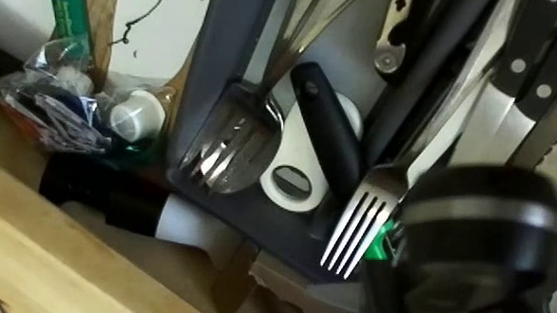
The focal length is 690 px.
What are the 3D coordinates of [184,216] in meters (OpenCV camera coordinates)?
(-0.070, 0.045, 0.517)

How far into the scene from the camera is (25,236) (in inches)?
13.10

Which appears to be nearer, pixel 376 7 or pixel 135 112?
pixel 376 7

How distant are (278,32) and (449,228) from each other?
299mm

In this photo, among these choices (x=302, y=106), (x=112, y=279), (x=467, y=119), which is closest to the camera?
(x=112, y=279)

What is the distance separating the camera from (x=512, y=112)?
371 millimetres

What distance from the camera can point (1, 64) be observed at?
0.548 meters

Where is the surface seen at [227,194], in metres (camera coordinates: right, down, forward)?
(-0.035, 0.027, 0.483)

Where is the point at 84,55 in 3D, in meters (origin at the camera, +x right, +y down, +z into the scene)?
(-0.132, -0.068, 0.490)

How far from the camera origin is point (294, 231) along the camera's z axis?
48.4cm

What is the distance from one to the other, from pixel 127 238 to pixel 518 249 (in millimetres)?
435

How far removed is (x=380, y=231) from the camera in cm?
42.8

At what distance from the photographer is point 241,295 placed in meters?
0.515

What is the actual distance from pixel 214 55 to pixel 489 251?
31.0cm

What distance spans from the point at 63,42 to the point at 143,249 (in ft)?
0.526

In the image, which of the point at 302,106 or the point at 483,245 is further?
the point at 302,106

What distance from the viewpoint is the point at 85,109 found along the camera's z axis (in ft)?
1.533

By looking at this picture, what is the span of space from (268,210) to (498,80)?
18.9 cm

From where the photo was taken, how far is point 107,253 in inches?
13.50

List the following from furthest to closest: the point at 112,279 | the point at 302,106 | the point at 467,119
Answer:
the point at 302,106
the point at 467,119
the point at 112,279

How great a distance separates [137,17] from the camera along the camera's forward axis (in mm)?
483

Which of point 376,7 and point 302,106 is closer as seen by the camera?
point 376,7

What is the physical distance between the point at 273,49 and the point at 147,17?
0.105 meters
